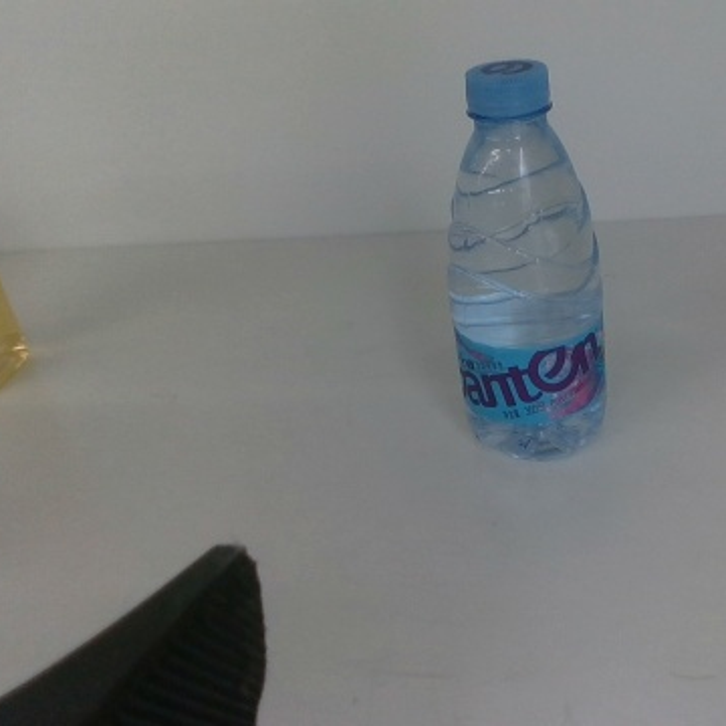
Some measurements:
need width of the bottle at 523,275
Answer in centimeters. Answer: Approx. 6.0 centimeters
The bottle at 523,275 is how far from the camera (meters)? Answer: Approx. 0.356 meters
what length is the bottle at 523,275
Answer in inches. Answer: Approx. 6.6 inches
